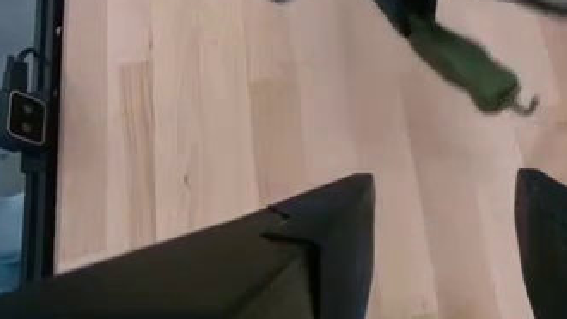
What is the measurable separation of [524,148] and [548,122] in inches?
1.28

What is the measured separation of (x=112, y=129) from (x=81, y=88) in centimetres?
5.9

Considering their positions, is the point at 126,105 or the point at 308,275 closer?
the point at 308,275

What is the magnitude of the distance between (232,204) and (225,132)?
0.068m

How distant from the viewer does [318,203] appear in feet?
0.292

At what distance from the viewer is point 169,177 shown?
1.752 feet

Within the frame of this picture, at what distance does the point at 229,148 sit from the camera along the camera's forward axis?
52.7 cm

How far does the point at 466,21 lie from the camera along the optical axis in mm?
500

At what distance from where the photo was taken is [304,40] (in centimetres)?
53.6

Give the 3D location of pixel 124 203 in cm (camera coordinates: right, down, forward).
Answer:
(-14.0, 3.8, 53.9)

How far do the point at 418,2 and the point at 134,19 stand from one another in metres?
0.336

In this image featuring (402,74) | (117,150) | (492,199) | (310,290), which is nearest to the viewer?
(310,290)

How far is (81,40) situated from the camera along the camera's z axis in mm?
599

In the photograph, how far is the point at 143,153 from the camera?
1.795 feet

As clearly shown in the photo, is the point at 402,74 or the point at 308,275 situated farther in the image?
the point at 402,74

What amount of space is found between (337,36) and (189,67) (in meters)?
0.147

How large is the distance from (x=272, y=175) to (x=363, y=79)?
0.121 meters

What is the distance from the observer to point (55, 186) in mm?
562

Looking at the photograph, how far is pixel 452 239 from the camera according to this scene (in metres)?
0.456

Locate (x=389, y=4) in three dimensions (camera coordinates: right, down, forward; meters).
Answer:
(0.071, -0.105, 0.365)

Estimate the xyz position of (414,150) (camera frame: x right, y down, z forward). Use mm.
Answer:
(116, -8, 483)

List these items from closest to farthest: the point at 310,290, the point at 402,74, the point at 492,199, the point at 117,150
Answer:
the point at 310,290 → the point at 492,199 → the point at 402,74 → the point at 117,150

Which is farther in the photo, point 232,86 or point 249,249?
point 232,86
